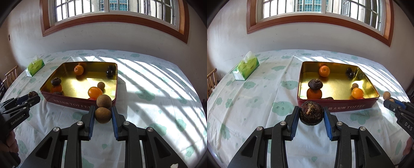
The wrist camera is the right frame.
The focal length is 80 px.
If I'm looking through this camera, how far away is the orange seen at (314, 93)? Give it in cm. 19.5 centimetres
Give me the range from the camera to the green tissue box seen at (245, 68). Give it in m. 0.263 metres
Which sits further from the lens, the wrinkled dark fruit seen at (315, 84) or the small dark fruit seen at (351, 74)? the small dark fruit
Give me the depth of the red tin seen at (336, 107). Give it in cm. 17.6 centimetres
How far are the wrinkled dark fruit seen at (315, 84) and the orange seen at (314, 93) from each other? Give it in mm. 24 millimetres
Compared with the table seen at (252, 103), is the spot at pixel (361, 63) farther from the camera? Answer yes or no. yes
